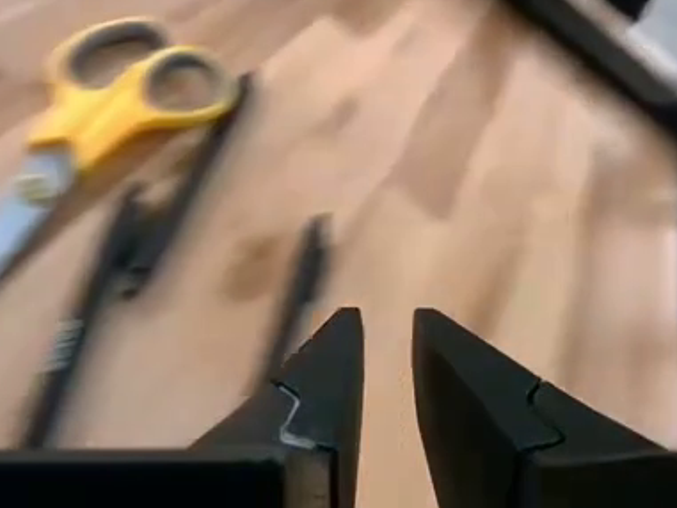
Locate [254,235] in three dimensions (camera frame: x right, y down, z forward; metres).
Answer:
(-0.037, -0.008, 0.256)

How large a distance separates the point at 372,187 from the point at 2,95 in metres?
0.175

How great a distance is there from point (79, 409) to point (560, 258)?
283 millimetres

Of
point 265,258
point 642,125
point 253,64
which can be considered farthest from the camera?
point 642,125

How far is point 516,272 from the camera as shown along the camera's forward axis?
32.9 centimetres

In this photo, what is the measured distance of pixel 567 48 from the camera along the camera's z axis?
0.527 metres

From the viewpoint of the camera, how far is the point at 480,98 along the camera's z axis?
41.3cm

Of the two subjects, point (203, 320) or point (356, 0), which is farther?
point (356, 0)

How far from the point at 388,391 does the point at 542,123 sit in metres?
0.284

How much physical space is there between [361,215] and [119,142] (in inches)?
4.70

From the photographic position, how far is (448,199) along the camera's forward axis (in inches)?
13.14

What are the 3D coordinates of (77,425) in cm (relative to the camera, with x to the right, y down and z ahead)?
(-8.3, 5.4, 18.4)

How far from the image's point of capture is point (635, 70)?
54.3cm

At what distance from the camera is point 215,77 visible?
11.35 inches

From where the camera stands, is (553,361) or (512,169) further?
(512,169)

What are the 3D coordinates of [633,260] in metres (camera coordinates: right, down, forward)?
(0.207, 0.004, 0.399)

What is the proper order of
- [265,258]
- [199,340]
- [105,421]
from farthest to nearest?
[265,258]
[199,340]
[105,421]

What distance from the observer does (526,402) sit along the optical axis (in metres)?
0.069

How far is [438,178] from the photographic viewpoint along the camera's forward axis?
0.339 m

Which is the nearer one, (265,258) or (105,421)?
(105,421)

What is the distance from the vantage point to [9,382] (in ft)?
0.596

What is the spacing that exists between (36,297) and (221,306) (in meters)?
0.066

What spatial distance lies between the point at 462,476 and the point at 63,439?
148 mm
